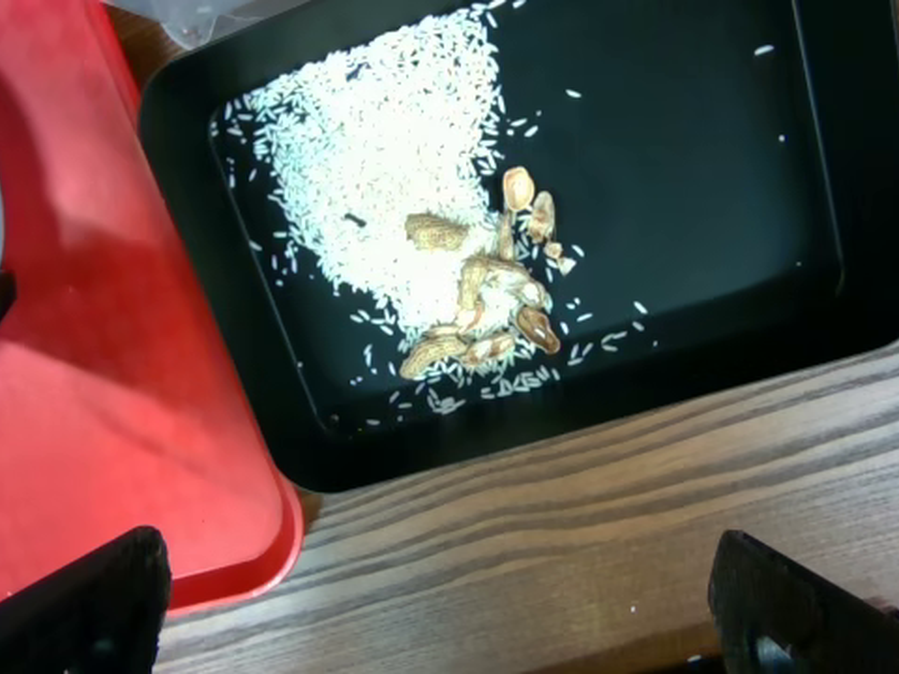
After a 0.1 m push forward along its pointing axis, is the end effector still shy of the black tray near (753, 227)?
Yes
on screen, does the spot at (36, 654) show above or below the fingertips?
Below
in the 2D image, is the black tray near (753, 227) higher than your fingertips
Yes
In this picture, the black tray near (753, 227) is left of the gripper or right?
right
